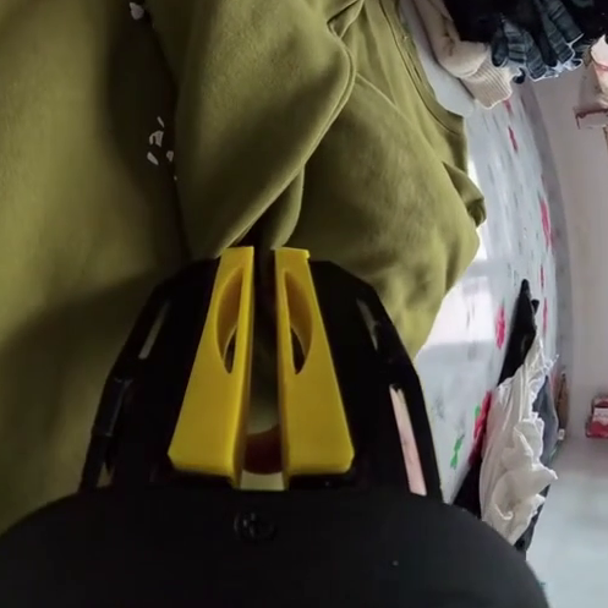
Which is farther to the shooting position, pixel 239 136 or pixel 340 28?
pixel 340 28

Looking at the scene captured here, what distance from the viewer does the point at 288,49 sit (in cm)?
17.3

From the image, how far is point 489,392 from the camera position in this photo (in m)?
0.69

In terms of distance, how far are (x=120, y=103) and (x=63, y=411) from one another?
0.562 ft

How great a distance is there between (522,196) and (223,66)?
122.7cm

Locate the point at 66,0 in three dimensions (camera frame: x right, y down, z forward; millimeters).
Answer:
(-136, -181, 119)

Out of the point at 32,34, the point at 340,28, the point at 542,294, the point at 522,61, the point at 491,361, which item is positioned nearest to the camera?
the point at 32,34

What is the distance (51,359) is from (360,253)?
0.21 meters

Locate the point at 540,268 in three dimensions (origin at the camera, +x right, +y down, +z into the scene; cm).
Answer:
(98.2, -11.4, 125.9)

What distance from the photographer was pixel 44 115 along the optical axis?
0.406 feet

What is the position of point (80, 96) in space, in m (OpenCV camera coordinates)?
(-0.119, -0.111, 0.136)

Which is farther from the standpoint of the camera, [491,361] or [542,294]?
[542,294]

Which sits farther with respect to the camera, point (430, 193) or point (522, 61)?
point (522, 61)

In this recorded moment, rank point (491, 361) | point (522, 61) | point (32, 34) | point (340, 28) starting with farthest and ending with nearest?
point (491, 361), point (522, 61), point (340, 28), point (32, 34)

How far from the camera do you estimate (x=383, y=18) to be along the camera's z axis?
0.39 metres

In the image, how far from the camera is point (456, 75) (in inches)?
22.54

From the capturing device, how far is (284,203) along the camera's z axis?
20.7cm

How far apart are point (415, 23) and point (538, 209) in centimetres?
119.4

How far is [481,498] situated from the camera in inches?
24.10

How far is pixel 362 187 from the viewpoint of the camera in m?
0.24

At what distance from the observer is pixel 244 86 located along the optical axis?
0.17 metres

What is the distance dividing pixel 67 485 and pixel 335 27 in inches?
16.01

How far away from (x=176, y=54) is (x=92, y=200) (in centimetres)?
10.9
